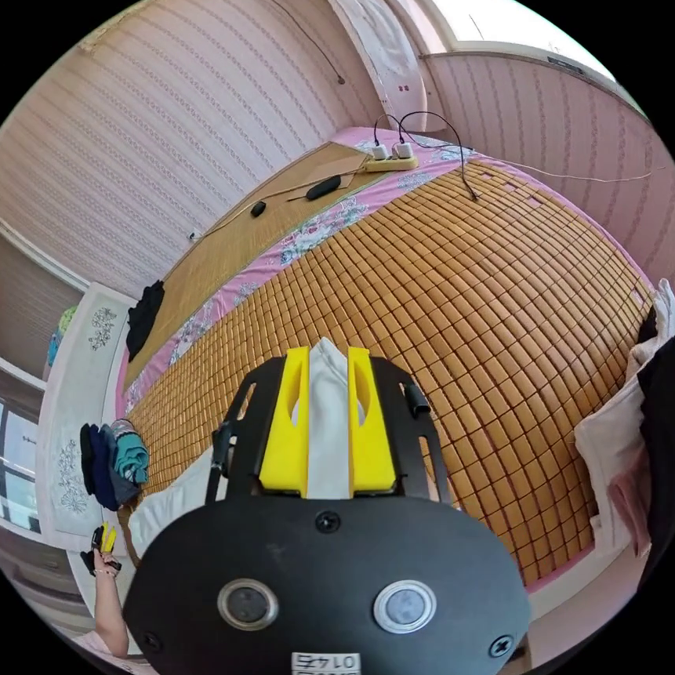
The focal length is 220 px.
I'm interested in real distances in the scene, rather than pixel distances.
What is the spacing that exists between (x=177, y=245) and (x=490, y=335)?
1.98 metres

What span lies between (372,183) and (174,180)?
1376mm

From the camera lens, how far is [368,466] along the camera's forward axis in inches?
2.41

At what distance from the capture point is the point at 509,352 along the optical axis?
28.9cm

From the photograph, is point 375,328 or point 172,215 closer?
point 375,328

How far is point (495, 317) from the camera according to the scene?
0.32 meters

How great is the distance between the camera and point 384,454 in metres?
0.07

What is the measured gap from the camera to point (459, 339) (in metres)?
0.34

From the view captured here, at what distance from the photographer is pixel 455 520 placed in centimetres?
4.0

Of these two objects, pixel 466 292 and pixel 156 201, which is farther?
pixel 156 201

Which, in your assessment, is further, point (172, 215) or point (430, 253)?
point (172, 215)

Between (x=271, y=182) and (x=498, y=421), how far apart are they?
5.277ft

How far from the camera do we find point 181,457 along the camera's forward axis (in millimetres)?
517

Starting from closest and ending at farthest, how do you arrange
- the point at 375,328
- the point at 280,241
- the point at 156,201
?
the point at 375,328, the point at 280,241, the point at 156,201

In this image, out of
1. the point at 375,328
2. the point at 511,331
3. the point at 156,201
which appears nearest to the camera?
the point at 511,331

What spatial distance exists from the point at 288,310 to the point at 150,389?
836 mm

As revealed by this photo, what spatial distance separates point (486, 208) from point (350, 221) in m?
0.38

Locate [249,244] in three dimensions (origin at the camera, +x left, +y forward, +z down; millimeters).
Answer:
(377, 870, -404)

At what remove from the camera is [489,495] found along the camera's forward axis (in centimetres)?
21.6

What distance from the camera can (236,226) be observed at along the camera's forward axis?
1.08 metres

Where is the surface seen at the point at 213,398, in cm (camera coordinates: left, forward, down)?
(34.8, 54.8, 16.9)

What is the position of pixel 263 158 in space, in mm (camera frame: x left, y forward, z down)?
(492, 1179, -1229)

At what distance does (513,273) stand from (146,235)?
207.9cm
